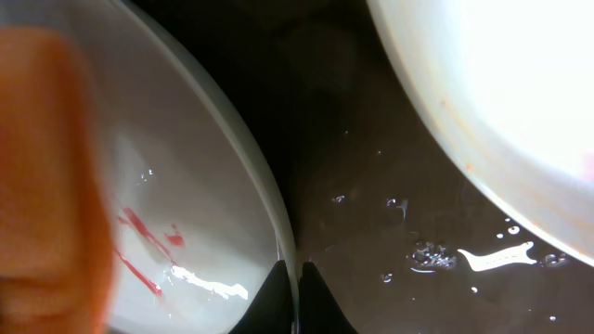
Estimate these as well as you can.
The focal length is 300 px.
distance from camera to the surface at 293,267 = 106 millimetres.
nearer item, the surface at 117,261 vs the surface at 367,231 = The surface at 367,231.
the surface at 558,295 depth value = 89 millimetres.
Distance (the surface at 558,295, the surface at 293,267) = 81 millimetres.
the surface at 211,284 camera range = 123 millimetres.
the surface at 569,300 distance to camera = 89 millimetres.
